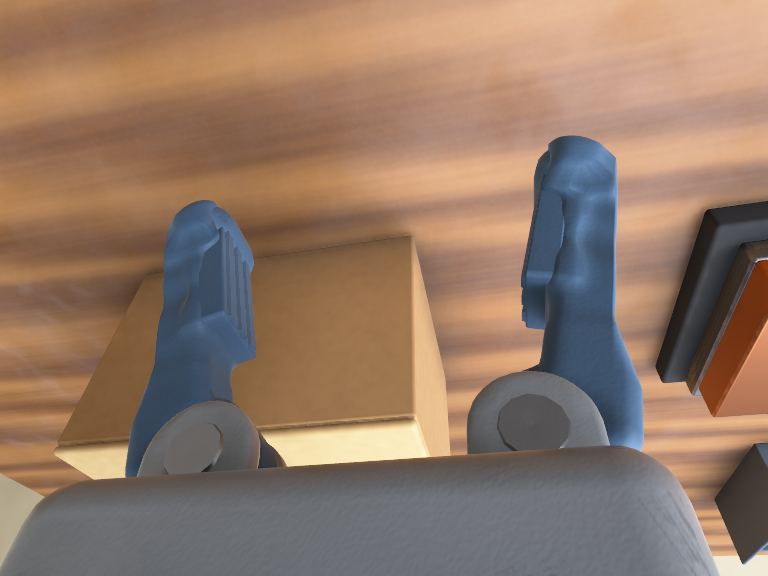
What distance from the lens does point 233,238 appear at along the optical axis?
11.9 centimetres

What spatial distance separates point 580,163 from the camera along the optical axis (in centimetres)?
9.7

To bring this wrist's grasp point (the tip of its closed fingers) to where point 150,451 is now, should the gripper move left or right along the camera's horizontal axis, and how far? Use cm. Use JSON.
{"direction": "left", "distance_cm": 3.6}

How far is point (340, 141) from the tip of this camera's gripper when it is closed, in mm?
95

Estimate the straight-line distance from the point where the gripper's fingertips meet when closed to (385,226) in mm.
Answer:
116

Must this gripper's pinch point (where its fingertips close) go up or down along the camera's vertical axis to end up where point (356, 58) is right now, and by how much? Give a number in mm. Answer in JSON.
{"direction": "up", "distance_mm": 65}

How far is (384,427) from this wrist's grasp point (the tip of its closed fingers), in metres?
0.09

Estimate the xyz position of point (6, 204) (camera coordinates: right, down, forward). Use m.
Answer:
(-0.184, -0.041, 0.235)

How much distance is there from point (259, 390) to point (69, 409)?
27.9cm

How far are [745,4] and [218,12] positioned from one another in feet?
0.59

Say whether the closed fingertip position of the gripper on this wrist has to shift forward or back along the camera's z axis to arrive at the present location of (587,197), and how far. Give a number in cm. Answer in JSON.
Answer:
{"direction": "back", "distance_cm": 2.7}

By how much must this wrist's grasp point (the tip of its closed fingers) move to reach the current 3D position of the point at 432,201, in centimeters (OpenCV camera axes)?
(2.3, -2.0, 10.4)

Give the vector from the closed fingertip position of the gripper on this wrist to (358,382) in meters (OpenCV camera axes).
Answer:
(-0.009, 0.057, 0.065)

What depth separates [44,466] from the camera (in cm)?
46.5

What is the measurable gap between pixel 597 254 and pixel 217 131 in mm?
171

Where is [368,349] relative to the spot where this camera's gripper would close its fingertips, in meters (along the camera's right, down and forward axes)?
(-0.006, 0.046, 0.075)

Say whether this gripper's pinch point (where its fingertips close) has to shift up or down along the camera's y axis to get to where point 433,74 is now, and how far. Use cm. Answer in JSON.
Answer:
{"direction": "up", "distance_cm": 6.0}

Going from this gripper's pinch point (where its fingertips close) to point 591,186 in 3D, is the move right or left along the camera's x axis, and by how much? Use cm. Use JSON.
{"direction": "right", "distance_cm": 4.1}

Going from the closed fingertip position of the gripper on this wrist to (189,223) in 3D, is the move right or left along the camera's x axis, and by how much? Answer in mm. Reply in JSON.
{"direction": "left", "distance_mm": 45}

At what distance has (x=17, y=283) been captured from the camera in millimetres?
276
